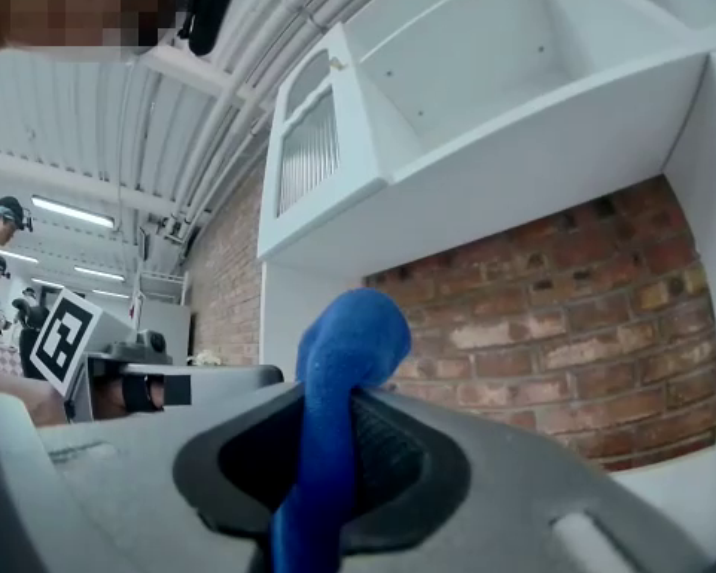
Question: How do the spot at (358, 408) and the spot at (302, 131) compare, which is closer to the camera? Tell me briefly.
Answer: The spot at (358, 408), it seems.

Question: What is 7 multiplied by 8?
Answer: It's 56.

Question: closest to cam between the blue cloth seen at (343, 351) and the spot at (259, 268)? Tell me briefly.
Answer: The blue cloth seen at (343, 351) is nearer the lens.

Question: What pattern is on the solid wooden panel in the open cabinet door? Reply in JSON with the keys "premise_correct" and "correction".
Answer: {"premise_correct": false, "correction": "The open cabinet door has a ribbed, see-through panel like glass, not a solid wooden one."}

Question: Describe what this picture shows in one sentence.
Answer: A wide-angle view from a gripper holding something soft and blue, with a white wall cabinet standing open above a brick wall and people in the background at the left.

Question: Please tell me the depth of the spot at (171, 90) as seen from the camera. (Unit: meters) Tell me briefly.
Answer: It's roughly 1.038 m from the lens.

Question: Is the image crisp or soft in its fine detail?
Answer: It is rather soft, with fine detail smeared and blurry in places.

